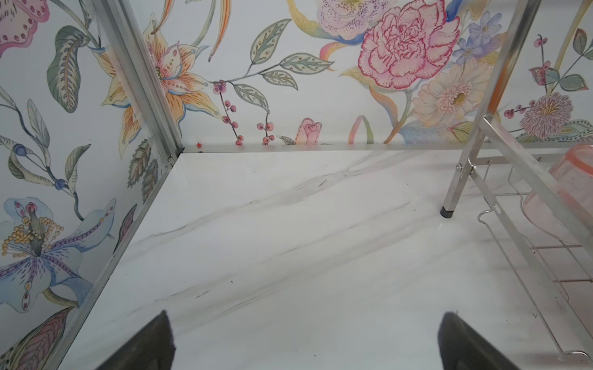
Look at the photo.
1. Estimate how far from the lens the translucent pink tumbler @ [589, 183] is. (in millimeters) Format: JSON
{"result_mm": 252}
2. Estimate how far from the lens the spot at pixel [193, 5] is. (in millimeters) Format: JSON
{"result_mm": 410}
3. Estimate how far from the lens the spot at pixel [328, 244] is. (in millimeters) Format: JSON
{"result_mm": 365}
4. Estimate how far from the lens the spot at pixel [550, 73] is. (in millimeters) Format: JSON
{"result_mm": 454}
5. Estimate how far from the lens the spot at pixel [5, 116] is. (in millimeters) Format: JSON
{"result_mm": 286}
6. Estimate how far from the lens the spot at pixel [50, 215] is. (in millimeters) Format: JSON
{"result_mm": 338}
